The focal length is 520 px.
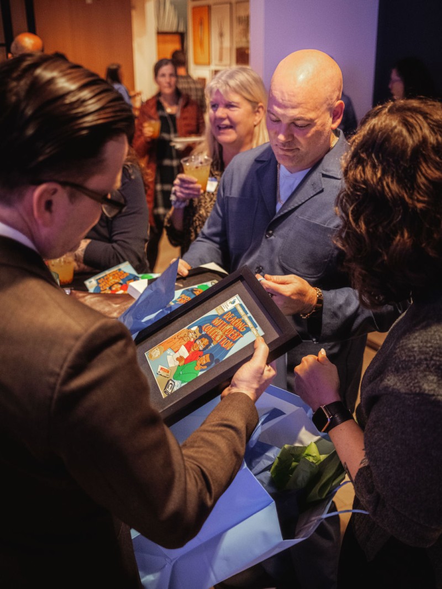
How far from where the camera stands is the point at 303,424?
1343 millimetres

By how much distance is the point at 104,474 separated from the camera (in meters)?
0.75

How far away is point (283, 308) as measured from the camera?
1617 millimetres

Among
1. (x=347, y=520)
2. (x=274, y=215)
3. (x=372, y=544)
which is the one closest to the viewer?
(x=372, y=544)

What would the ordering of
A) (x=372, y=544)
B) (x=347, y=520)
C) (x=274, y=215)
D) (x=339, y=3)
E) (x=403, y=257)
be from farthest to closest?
(x=339, y=3)
(x=347, y=520)
(x=274, y=215)
(x=372, y=544)
(x=403, y=257)

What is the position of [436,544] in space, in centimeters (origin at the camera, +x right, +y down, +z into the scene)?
(45, 52, 108)

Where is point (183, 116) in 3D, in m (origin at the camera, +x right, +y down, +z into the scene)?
(-0.36, -1.70, 4.94)

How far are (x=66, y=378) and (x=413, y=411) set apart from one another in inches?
23.6

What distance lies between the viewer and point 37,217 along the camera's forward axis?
785mm

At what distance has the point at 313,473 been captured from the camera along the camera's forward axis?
1204 mm

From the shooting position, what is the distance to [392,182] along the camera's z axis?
3.22ft

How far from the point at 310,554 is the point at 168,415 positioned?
0.64m

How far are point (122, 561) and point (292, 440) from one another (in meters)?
0.52

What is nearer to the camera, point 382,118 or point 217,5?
point 382,118

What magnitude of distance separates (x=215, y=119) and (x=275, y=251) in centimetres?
105

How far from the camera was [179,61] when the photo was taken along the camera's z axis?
22.0 feet

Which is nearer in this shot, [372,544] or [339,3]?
[372,544]

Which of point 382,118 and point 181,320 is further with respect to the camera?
point 181,320

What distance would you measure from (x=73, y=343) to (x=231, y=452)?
41 centimetres

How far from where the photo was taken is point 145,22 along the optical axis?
8023 millimetres

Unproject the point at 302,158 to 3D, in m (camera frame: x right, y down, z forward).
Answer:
(0.29, -0.48, 1.84)

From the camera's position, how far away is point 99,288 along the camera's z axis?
2.03m

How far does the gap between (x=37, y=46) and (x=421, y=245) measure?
4.91 meters
